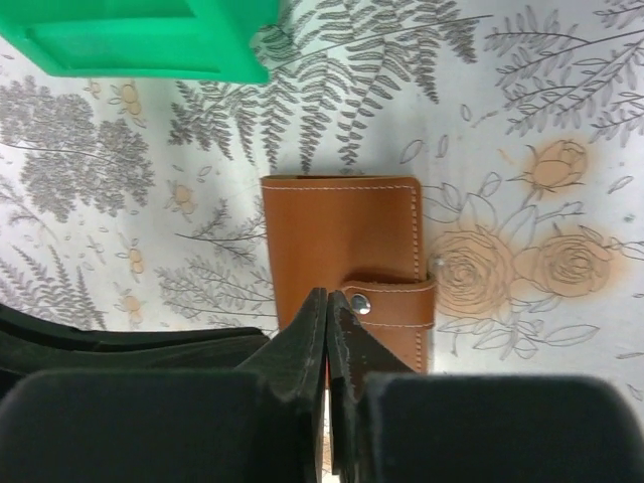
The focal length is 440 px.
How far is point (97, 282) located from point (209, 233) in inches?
4.36

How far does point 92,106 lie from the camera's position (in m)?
0.248

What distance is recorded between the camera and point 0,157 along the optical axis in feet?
0.979

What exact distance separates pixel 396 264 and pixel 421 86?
7.2 cm

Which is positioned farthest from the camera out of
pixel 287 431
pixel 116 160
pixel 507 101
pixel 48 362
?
pixel 116 160

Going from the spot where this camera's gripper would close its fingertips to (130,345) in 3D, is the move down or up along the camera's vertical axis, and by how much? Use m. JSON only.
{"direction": "down", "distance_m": 0.023}

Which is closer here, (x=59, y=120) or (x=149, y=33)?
(x=149, y=33)

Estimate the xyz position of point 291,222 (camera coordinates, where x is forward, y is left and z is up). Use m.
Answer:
(0.196, 0.014, 0.008)

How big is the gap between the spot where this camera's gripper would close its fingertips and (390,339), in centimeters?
5.5

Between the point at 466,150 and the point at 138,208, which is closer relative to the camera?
the point at 466,150

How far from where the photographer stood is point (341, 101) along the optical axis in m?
0.187

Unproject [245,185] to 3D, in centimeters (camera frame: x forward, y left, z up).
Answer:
(22.1, 3.9, 2.8)

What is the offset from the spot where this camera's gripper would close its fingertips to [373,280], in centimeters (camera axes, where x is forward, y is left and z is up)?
(3.9, -2.0, 0.3)

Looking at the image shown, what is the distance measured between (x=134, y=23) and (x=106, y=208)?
0.135 meters

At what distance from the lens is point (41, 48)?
19.3 cm

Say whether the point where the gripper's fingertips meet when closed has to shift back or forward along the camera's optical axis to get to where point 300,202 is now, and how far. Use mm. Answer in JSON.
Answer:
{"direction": "forward", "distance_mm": 42}

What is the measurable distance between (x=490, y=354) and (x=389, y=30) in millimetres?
144

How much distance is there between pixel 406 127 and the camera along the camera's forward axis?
17.9 cm

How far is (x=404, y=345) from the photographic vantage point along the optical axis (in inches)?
7.47

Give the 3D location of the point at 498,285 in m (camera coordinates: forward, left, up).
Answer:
(0.182, -0.075, -0.019)

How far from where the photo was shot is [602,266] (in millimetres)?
163

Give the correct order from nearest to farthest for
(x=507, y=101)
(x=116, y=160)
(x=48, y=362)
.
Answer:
(x=48, y=362) < (x=507, y=101) < (x=116, y=160)

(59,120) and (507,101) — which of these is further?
(59,120)

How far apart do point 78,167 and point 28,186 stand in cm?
5.6

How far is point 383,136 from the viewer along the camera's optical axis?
0.184m

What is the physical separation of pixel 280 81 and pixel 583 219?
0.138 metres

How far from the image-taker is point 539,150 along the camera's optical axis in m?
0.161
